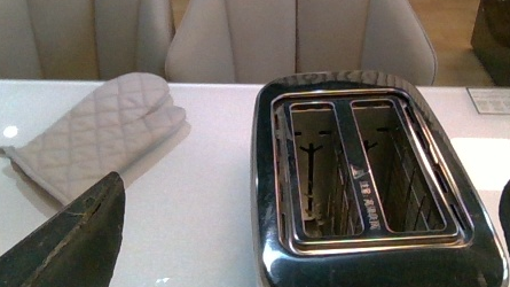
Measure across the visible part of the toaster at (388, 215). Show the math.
True span ≈ 15.4 cm
Edges: (252, 218), (486, 213)
Span in the image = √((486 - 252)² + (218 - 213)²) = 234 px
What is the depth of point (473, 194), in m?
0.31
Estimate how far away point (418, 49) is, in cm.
83.8
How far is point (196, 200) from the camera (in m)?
0.57
